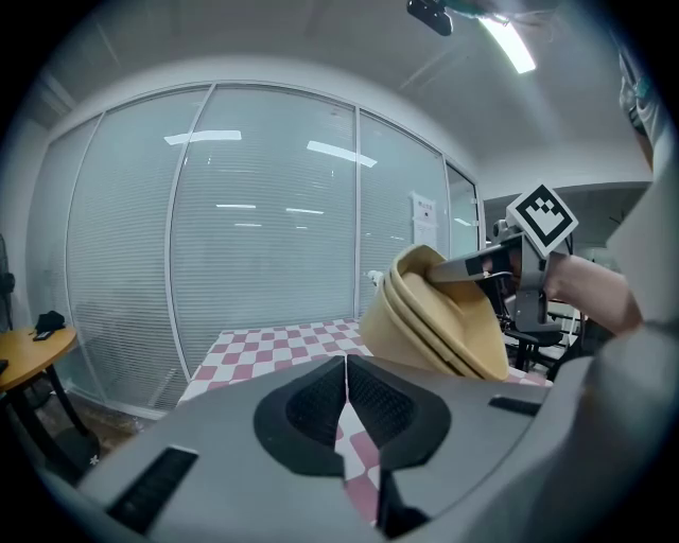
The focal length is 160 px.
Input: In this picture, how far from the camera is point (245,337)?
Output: ~66.4 centimetres
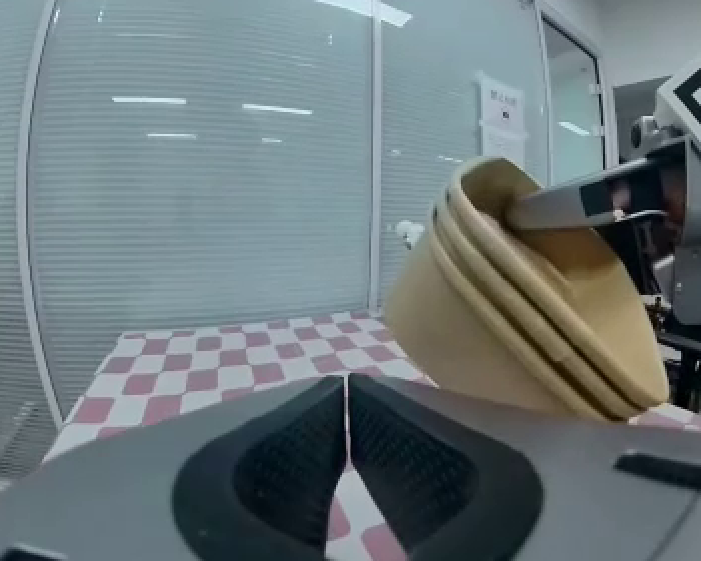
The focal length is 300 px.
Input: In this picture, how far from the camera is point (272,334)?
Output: ~83.8 centimetres
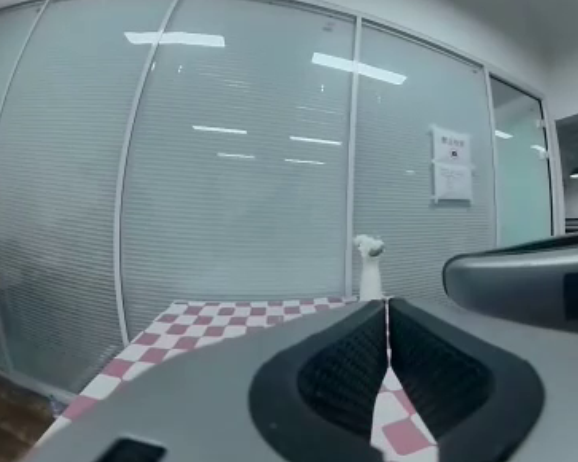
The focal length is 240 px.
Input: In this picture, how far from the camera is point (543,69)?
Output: ~113.8 centimetres
